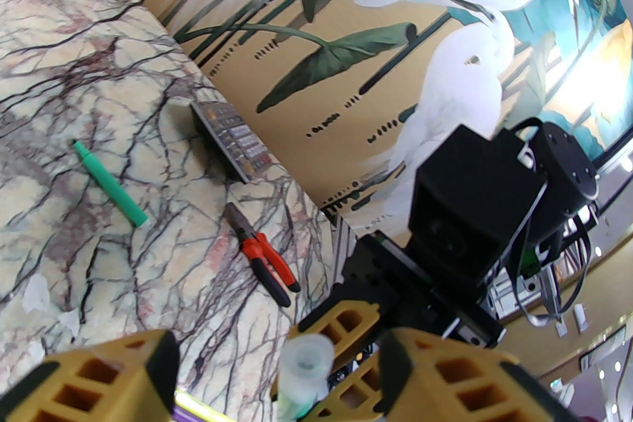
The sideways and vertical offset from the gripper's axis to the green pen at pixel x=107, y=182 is 0.162 metres left and 0.078 metres down.
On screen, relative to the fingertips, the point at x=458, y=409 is lower.
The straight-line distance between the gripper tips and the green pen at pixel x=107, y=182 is 0.298 metres.
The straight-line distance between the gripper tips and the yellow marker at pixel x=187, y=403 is 0.242 metres.
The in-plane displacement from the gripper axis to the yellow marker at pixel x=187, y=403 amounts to 0.074 metres left and 0.218 metres down.
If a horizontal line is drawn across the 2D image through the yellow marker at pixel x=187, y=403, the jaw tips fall above it.
